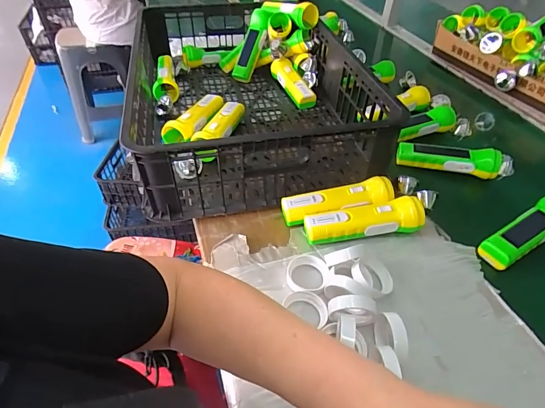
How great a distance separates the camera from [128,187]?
128.1 centimetres

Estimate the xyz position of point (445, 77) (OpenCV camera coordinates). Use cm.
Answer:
(40.0, -29.1, 82.9)

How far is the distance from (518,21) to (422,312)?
1.977 ft

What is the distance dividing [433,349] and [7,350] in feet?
1.298

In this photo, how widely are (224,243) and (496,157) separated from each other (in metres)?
0.431

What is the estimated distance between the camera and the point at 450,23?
0.772 meters

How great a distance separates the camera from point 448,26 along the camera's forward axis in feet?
2.550

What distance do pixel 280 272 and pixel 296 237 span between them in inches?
2.85

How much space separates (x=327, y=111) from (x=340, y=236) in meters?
0.331

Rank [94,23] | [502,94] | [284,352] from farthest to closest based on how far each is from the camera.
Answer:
1. [94,23]
2. [502,94]
3. [284,352]

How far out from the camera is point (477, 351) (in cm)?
39.1

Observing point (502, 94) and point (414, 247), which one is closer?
point (414, 247)

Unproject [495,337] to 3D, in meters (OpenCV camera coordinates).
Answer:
(0.246, 0.147, 0.398)

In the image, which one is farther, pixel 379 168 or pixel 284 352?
pixel 379 168

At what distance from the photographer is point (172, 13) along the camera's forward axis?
0.722 metres

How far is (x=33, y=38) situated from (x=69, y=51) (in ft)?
1.372

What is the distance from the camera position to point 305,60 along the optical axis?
2.353ft

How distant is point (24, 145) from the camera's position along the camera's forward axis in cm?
184.8

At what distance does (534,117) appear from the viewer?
2.245 ft

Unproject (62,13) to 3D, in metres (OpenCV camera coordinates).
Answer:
(-0.768, -0.695, 1.290)

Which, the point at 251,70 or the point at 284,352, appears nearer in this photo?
the point at 284,352

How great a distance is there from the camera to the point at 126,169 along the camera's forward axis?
4.661 ft

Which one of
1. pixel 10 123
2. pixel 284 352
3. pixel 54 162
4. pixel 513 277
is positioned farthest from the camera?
pixel 54 162
